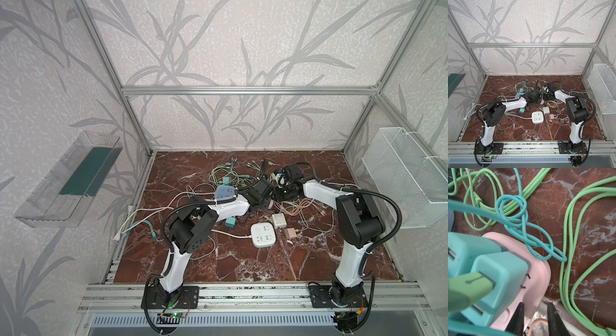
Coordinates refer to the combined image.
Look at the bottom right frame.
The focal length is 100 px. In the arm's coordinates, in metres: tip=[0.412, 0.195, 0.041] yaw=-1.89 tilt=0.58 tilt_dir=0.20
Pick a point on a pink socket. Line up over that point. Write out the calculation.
Pink socket: at (534, 272)
Where the gripper would land: (533, 306)
Error right in the image ≈ 0.001 m
Error up in the image ≈ 0.032 m
Image right, in the arm's axes = (cos(yaw), sin(yaw)) = (cos(-1.89), sin(-1.89)) = (-0.314, -0.949)
Image up, in the arm's axes = (-sin(yaw), cos(yaw)) = (0.949, -0.314)
Move = error right × image right + error up × image up = 0.001 × (-0.314, -0.949) + 0.032 × (0.949, -0.314) = (0.030, -0.011) m
Goal = tip + move = (0.412, 0.195) + (0.030, -0.011) = (0.442, 0.184) m
Distance to move = √(0.030² + (-0.011)²) = 0.032 m
Lined up before moving (within 0.02 m)? 0.032 ≥ 0.02, so no
